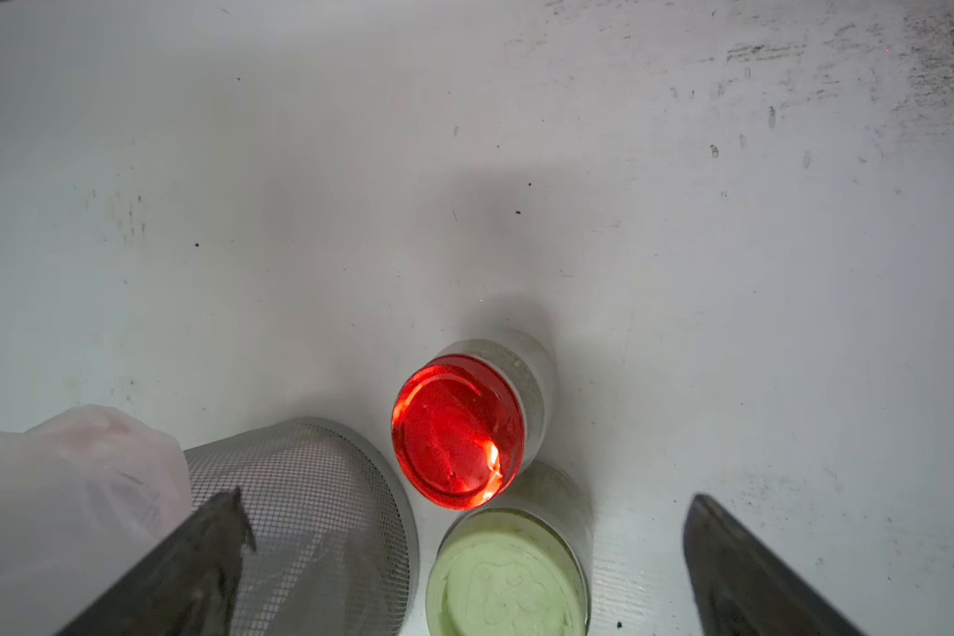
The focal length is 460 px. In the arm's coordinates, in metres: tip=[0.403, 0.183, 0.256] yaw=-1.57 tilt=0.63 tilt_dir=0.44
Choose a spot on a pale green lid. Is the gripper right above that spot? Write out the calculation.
Pale green lid: pixel (506, 593)
Where the gripper would land: (564, 369)
Offset right in the picture ≈ -0.021 m
Offset up in the picture ≈ -0.093 m
Picture right, in the arm's axes = (cos(yaw), sin(yaw)) = (cos(-1.57), sin(-1.57)) = (0.001, -1.000)
Picture up, in the arm's axes = (-sin(yaw), cos(yaw)) = (1.000, 0.001)
Move = offset right * picture right + offset up * picture up = -0.021 * (0.001, -1.000) + (-0.093) * (1.000, 0.001) = (-0.093, 0.021) m
Target = tip + move = (0.403, 0.183) + (-0.093, 0.021) = (0.310, 0.204) m
Length of the move = sqrt((-0.093)^2 + 0.021^2) = 0.095 m
Lined up (within 0.02 m)? 0.095 >= 0.02, so no
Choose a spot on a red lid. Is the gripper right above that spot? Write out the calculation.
Red lid: pixel (456, 419)
Where the gripper would land: (564, 369)
Offset right in the picture ≈ -0.037 m
Offset up in the picture ≈ -0.006 m
Picture right, in the arm's axes = (cos(yaw), sin(yaw)) = (cos(-1.57), sin(-1.57)) = (0.001, -1.000)
Picture up, in the arm's axes = (-sin(yaw), cos(yaw)) = (1.000, 0.001)
Move = offset right * picture right + offset up * picture up = -0.037 * (0.001, -1.000) + (-0.006) * (1.000, 0.001) = (-0.006, 0.037) m
Target = tip + move = (0.403, 0.183) + (-0.006, 0.037) = (0.397, 0.220) m
Length of the move = sqrt((-0.006)^2 + 0.037^2) = 0.037 m
Lined up (within 0.02 m)? 0.037 >= 0.02, so no
